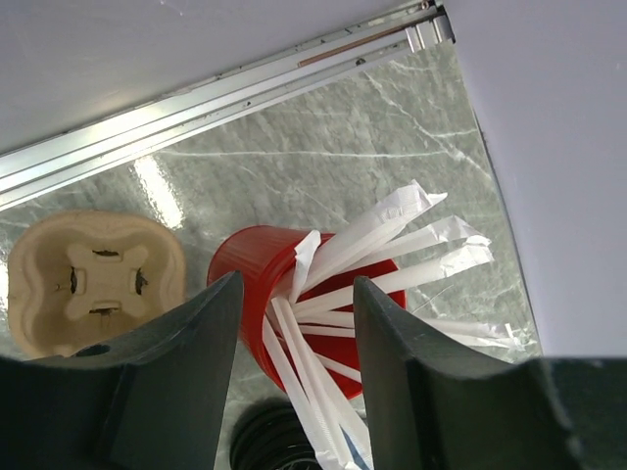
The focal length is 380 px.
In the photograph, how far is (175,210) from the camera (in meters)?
0.335

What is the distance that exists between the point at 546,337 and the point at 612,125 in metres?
0.332

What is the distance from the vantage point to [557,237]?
0.487 metres

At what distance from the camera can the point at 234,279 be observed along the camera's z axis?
0.451ft

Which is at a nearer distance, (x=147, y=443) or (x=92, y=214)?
(x=147, y=443)

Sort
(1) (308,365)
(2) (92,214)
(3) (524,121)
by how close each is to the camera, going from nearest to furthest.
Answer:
(1) (308,365) < (2) (92,214) < (3) (524,121)

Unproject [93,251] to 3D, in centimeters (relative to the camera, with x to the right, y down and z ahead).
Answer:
(-16.6, 1.0, 28.8)

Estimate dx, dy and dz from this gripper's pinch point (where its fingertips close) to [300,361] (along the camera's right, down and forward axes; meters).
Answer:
(-0.001, 0.055, 0.074)

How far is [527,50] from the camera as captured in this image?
1.352ft

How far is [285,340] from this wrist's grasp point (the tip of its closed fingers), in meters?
0.096

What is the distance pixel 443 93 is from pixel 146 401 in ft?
1.587

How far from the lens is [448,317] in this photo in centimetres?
48.9

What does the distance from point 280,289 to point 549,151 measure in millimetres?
383

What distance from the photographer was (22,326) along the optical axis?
239mm

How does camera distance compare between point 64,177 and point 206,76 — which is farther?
point 206,76

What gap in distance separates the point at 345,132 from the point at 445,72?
0.538 feet

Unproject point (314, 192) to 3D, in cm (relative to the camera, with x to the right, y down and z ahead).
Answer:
(0.3, -4.6, 39.4)

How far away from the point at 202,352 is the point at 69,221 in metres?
0.199

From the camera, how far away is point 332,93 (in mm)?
397

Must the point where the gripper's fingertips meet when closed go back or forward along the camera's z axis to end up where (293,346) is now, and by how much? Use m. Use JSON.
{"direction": "forward", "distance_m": 0.078}

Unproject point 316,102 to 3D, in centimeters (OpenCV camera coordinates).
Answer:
(0.5, -13.7, 38.9)

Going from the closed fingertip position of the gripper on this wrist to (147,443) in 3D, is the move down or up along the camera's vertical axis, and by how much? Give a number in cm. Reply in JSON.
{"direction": "down", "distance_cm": 2.0}

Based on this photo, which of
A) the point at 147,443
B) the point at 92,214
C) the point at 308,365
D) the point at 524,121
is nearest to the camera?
the point at 147,443

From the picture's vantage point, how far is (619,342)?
47.9 centimetres

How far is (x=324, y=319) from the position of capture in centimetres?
27.3

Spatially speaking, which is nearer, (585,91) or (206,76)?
(206,76)

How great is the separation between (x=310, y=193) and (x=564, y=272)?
36.5cm
